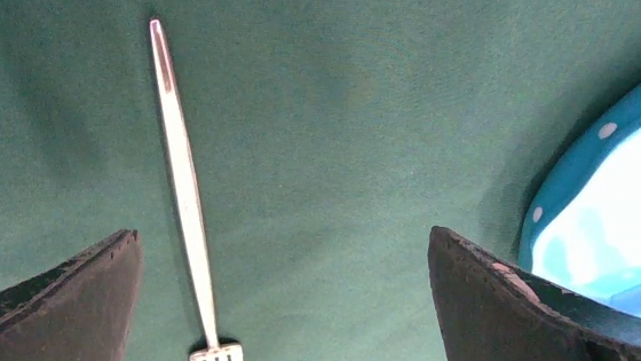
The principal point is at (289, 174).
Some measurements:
> What move, in inches along the camera axes (x right, y down, z forward), would bring the gripper's fingertips exactly to the slim pale handle?
[-1.3, -1.3, 0.3]
